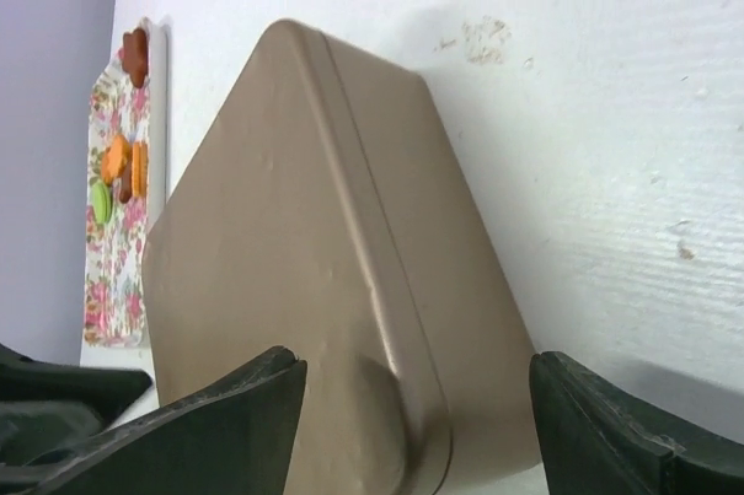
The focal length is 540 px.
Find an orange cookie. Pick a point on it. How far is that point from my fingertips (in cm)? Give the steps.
Where the fingertips would meet: pixel (414, 359), depth ≈ 14.9 cm
Orange cookie: pixel (137, 146), depth ≈ 46.0 cm
Forward = object depth − fingertip depth = 46.0 − 14.9 = 31.1 cm
Right of the fingertips ≈ -24.7 cm
Down from the fingertips ≈ -14.7 cm
Total distance = √(forward² + right² + down²) = √(31.1² + (-24.7)² + (-14.7)²) = 42.3 cm
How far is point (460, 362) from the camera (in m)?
0.16
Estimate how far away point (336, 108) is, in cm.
17.7
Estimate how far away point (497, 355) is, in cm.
16.9
